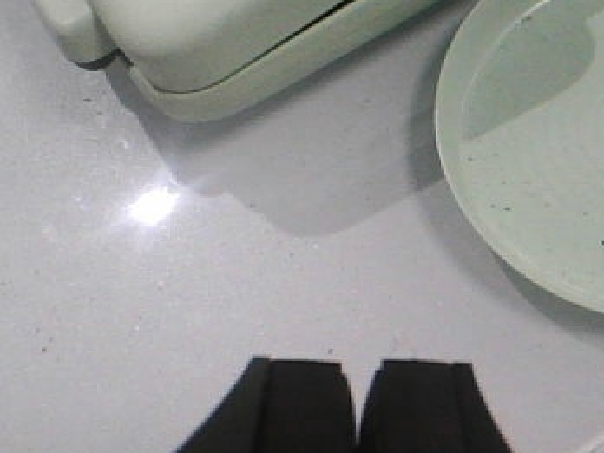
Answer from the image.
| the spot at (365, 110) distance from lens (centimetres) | 39.5 |
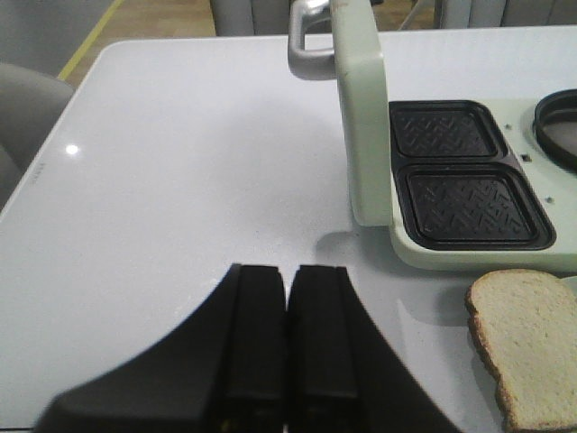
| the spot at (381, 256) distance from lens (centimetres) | 47.4 |
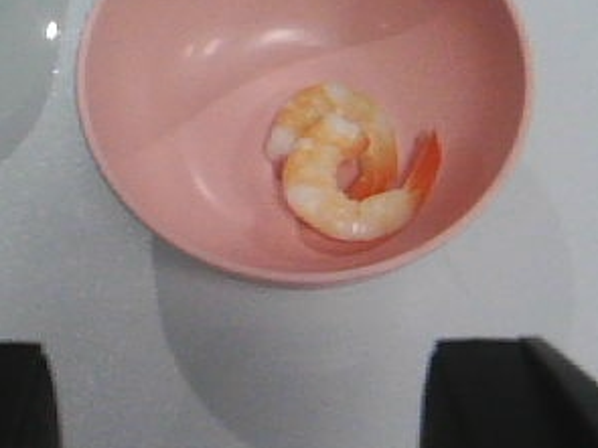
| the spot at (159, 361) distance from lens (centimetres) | 32.6 |
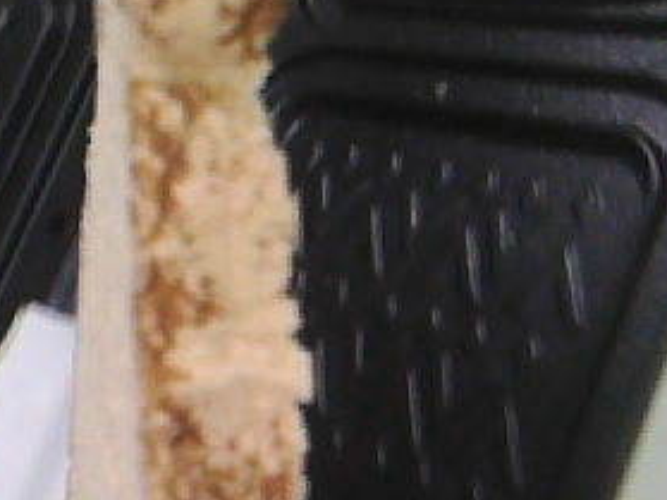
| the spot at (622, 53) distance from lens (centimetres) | 26.9 |
